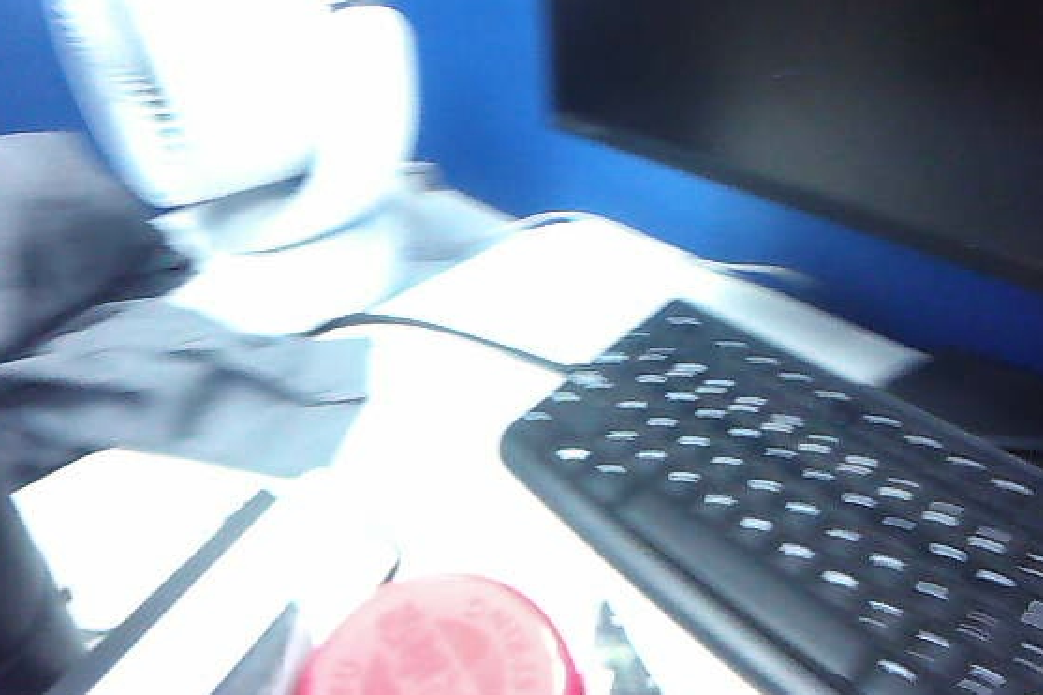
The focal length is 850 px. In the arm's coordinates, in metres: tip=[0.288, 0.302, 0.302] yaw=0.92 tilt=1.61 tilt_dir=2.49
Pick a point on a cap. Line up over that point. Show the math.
Cap: pixel (435, 649)
Where the gripper would land: (446, 613)
Offset right in the picture ≈ 0.000 m
Offset up in the picture ≈ -0.009 m
Picture right, in the arm's axes = (cos(yaw), sin(yaw)) = (cos(0.92), sin(0.92)) = (0.606, 0.796)
Picture up, in the arm's axes = (-sin(yaw), cos(yaw)) = (-0.796, 0.606)
Move = offset right · picture right + offset up · picture up = 0.000 · (0.606, 0.796) + (-0.009) · (-0.796, 0.606) = (0.007, -0.005) m
Goal = tip + move = (0.288, 0.302) + (0.007, -0.005) = (0.295, 0.297) m
Distance to move = √(0.007² + (-0.005)²) = 0.009 m
Lined up already (within 0.02 m)? 0.009 < 0.02, so yes
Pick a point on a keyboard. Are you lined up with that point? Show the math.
Keyboard: pixel (852, 510)
Where the gripper would land: (446, 613)
Offset right in the picture ≈ 0.136 m
Offset up in the picture ≈ 0.203 m
Picture right, in the arm's axes = (cos(yaw), sin(yaw)) = (cos(0.92), sin(0.92)) = (0.606, 0.796)
Picture up, in the arm's axes = (-sin(yaw), cos(yaw)) = (-0.796, 0.606)
Move = offset right · picture right + offset up · picture up = 0.136 · (0.606, 0.796) + 0.203 · (-0.796, 0.606) = (-0.079, 0.231) m
Goal = tip + move = (0.288, 0.302) + (-0.079, 0.231) = (0.209, 0.533) m
Distance to move = √((-0.079)² + 0.231²) = 0.244 m
Lined up (within 0.02 m)? 0.244 ≥ 0.02, so no
